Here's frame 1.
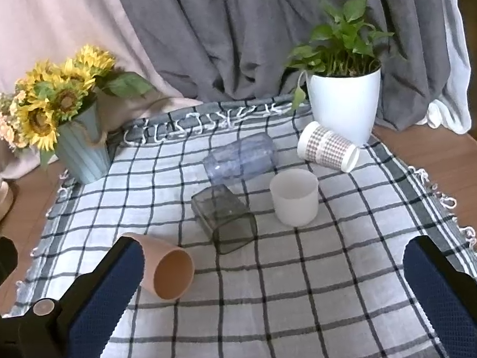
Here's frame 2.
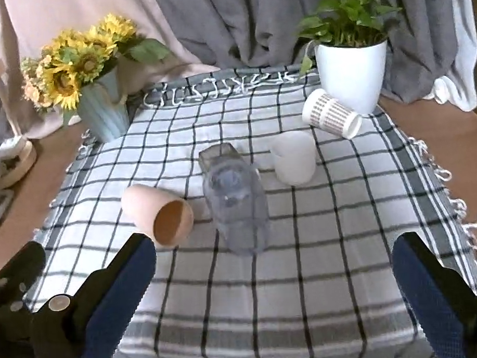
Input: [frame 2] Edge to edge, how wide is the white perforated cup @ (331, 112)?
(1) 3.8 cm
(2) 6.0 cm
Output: 2
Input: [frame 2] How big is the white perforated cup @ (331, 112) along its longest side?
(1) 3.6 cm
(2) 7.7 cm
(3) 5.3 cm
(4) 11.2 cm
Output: 4
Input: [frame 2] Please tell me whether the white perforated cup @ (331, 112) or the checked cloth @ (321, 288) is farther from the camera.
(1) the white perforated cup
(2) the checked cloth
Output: 1
